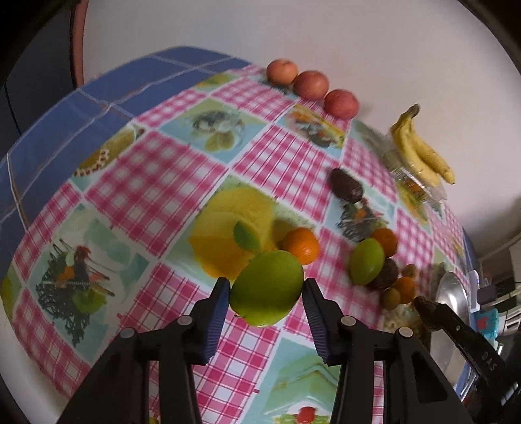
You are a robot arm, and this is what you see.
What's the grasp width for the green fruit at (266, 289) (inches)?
1.9 in
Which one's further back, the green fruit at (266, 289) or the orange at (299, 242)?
the orange
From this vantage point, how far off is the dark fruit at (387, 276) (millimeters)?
194 mm
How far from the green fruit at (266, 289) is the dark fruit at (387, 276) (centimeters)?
16.9 cm
